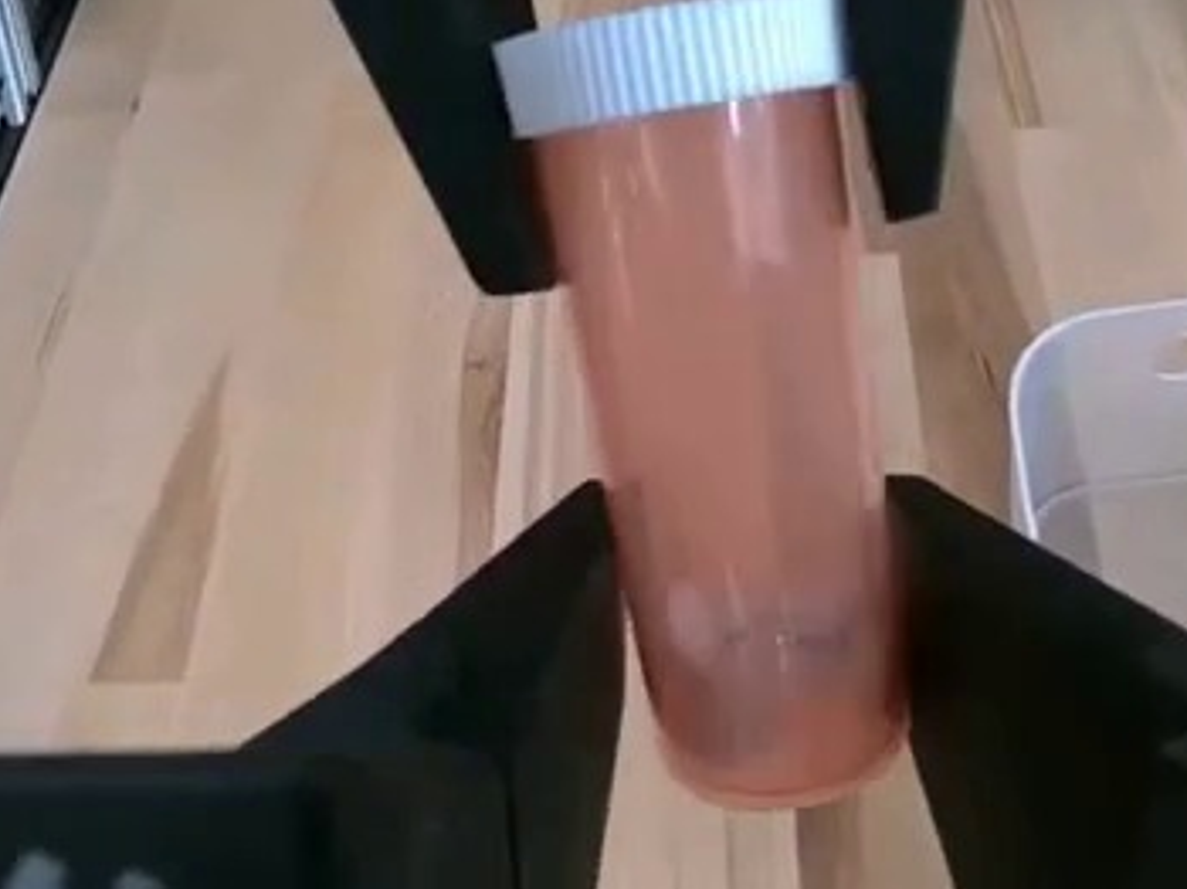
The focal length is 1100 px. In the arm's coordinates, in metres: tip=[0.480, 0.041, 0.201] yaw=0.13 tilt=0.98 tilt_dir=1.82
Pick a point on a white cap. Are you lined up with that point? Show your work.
White cap: at (734, 45)
Where the gripper would land if lowered vertically: (770, 518)
Gap right in the picture ~ 0.004 m
Gap up in the picture ~ 0.012 m
Picture right, in the arm's axes = (cos(yaw), sin(yaw)) = (cos(0.13), sin(0.13)) = (0.992, 0.130)
Picture up, in the arm's axes = (-sin(yaw), cos(yaw)) = (-0.130, 0.992)
Move = gap right * picture right + gap up * picture up = 0.004 * (0.992, 0.130) + 0.012 * (-0.130, 0.992) = (0.002, 0.012) m
New position = tip + move = (0.480, 0.041) + (0.002, 0.012) = (0.482, 0.053) m
Distance to move = sqrt(0.002**2 + 0.012**2) = 0.012 m
Lined up (within 0.02 m)? 0.012 < 0.02, so yes
